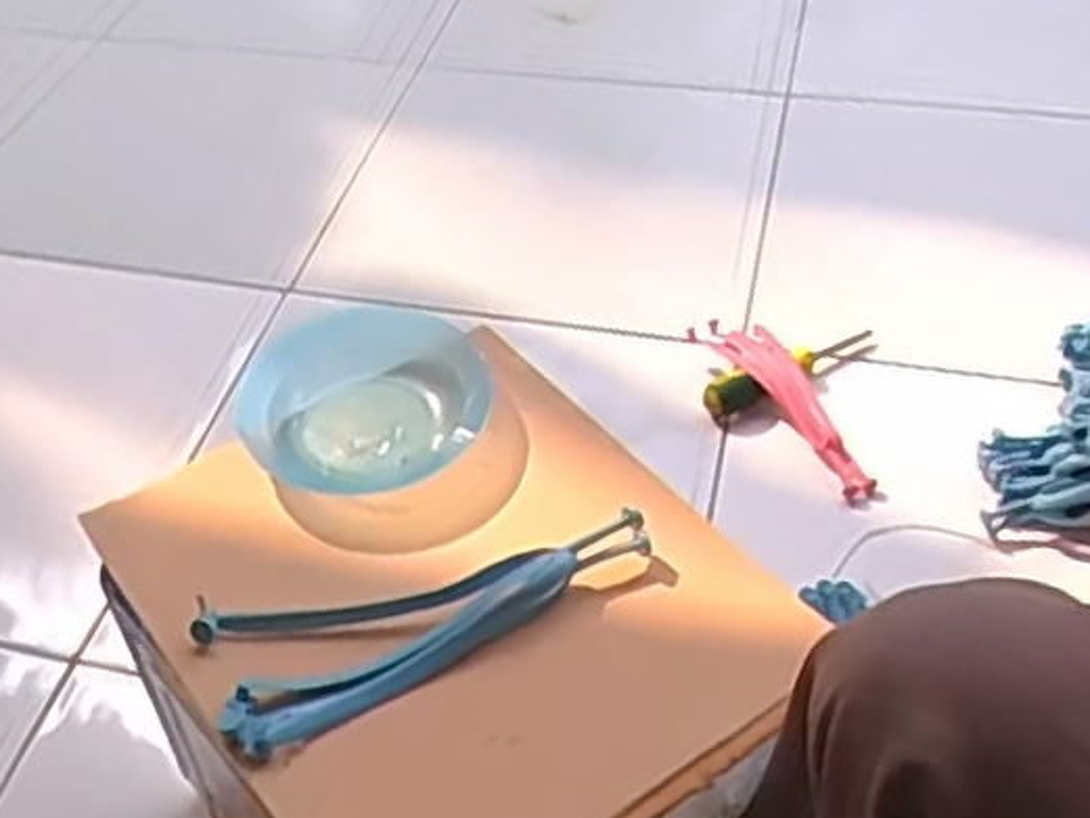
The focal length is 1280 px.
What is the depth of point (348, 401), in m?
0.638
